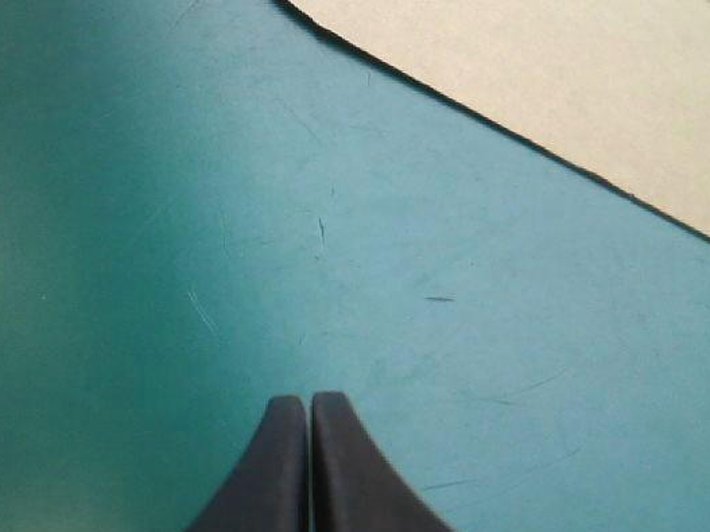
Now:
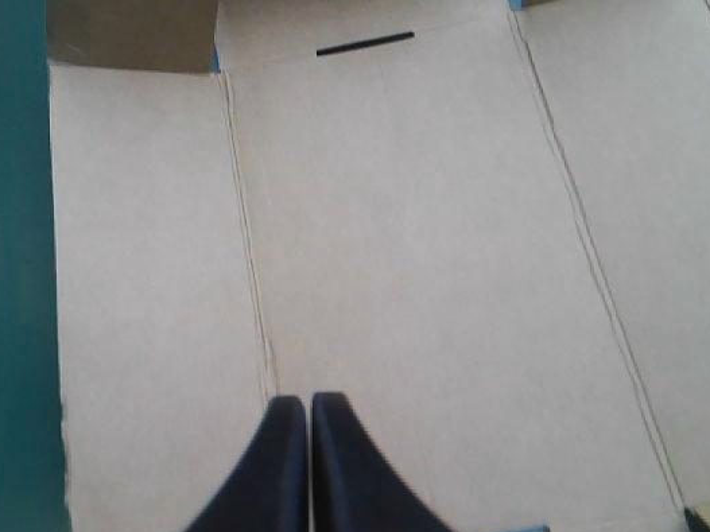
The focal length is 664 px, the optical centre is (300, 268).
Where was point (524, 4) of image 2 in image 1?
out of view
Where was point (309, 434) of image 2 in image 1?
on the gripper
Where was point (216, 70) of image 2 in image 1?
out of view
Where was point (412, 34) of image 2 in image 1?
out of view
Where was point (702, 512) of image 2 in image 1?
out of view
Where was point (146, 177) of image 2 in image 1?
out of view
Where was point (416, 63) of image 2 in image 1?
out of view
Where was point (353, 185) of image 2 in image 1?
out of view
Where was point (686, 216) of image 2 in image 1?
out of view
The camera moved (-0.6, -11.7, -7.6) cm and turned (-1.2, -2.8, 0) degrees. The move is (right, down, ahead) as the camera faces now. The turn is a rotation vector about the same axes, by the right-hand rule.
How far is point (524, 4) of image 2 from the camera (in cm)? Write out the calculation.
In image 1: out of view, so can't triangulate
Depth by eye ~ 39.2 cm
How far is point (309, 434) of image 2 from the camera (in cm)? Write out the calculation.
In image 1: it moves with the camera, so can't triangulate
Depth by eye ~ 10.2 cm
